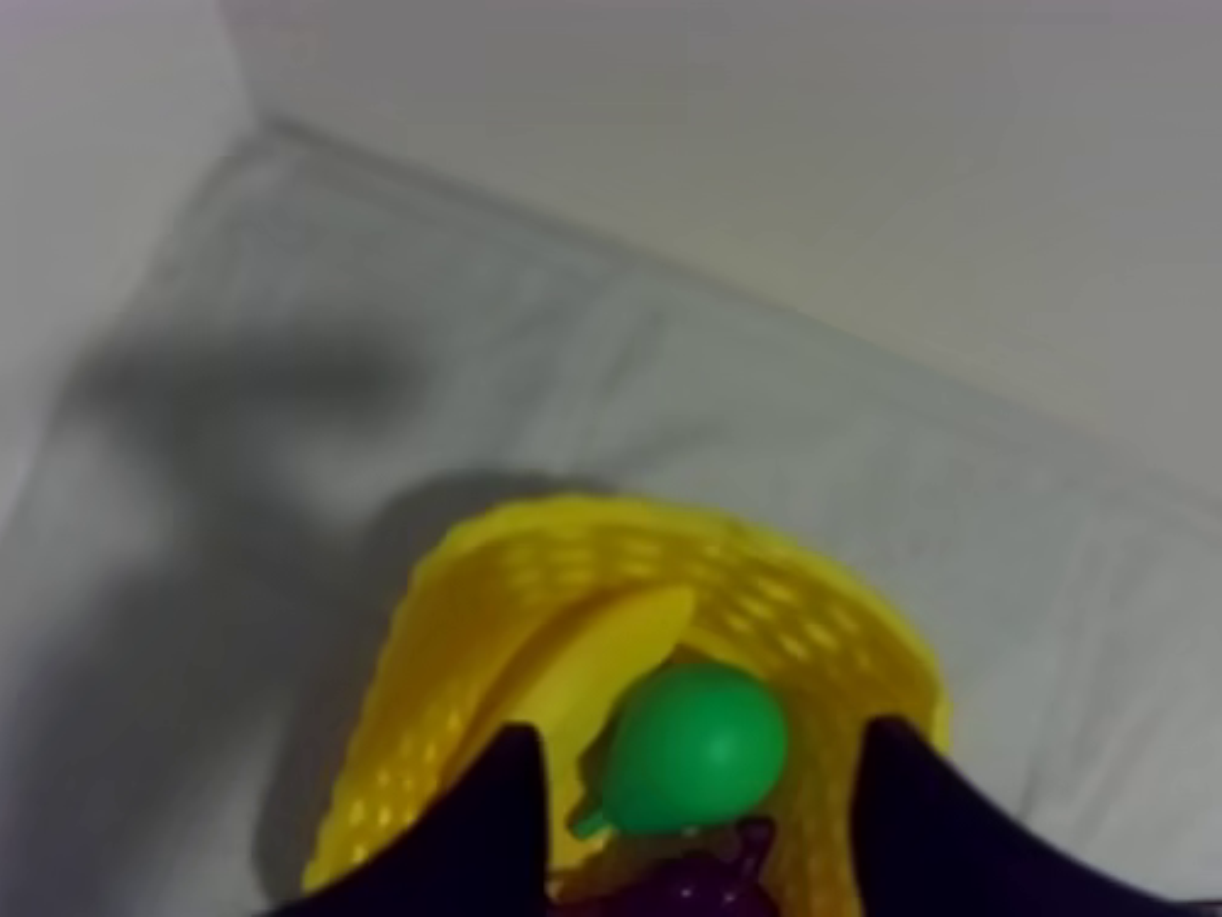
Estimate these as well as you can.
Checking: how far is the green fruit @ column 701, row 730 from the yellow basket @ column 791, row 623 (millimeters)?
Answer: Estimated: 53 millimeters.
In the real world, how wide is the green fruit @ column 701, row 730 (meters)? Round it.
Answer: Roughly 0.07 meters.
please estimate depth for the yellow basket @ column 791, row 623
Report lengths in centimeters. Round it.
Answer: I'd say 35 centimeters.
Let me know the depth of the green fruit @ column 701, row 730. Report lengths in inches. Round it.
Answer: Close to 14 inches.
